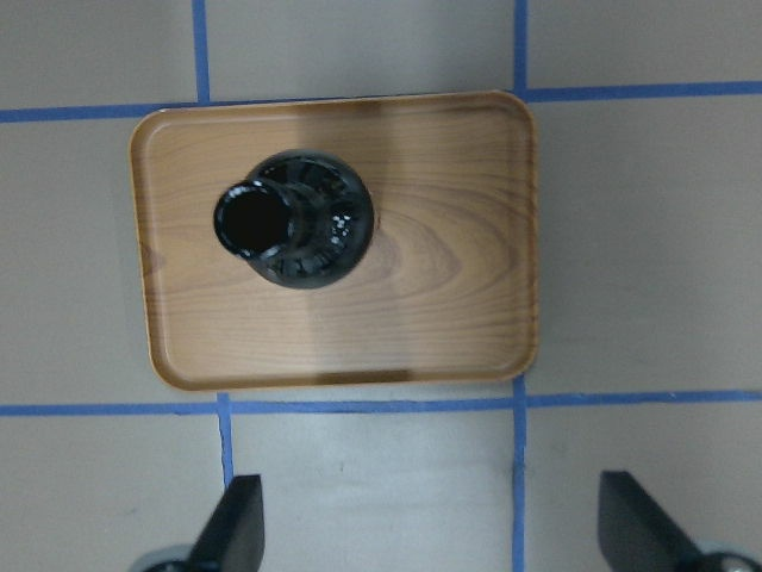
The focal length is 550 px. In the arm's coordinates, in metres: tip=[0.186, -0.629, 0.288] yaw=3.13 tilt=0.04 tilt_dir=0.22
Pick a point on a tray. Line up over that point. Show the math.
Tray: pixel (437, 304)
Where the gripper would land: (412, 320)
Error right in the picture ≈ 0.020 m
Error up in the picture ≈ 0.012 m
Picture right, in the arm's axes = (cos(yaw), sin(yaw)) = (cos(3.13), sin(3.13)) = (-1.000, 0.012)
Picture up, in the arm's axes = (-sin(yaw), cos(yaw)) = (-0.012, -1.000)
Move = error right * picture right + error up * picture up = 0.020 * (-1.000, 0.012) + 0.012 * (-0.012, -1.000) = (-0.020, -0.012) m
Goal = tip + move = (0.186, -0.629) + (-0.020, -0.012) = (0.166, -0.641) m
Length of the move = sqrt((-0.020)^2 + (-0.012)^2) = 0.023 m
Lined up before moving (within 0.02 m)? 0.023 >= 0.02, so no
